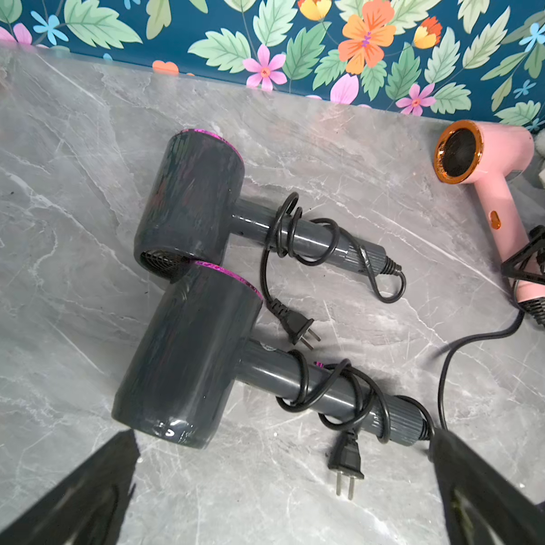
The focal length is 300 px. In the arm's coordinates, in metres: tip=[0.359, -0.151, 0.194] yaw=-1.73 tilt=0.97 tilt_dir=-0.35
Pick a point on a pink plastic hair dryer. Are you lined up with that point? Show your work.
Pink plastic hair dryer: at (495, 160)
Going straight down, the gripper lands at: (231, 443)
Gap right in the image ≈ 0.300 m
Gap up in the image ≈ 0.299 m
Image right, in the arm's axes = (cos(yaw), sin(yaw)) = (cos(-1.73), sin(-1.73)) = (-0.159, -0.987)
Image up, in the arm's axes = (-sin(yaw), cos(yaw)) = (0.987, -0.159)
Move = gap right · image right + gap up · image up = 0.300 · (-0.159, -0.987) + 0.299 · (0.987, -0.159) = (0.247, -0.344) m
Target = tip + move = (0.359, -0.151) + (0.247, -0.344) = (0.606, -0.495) m
Length of the move = √(0.247² + (-0.344)²) = 0.423 m
Lined up (within 0.02 m)? 0.423 ≥ 0.02, so no
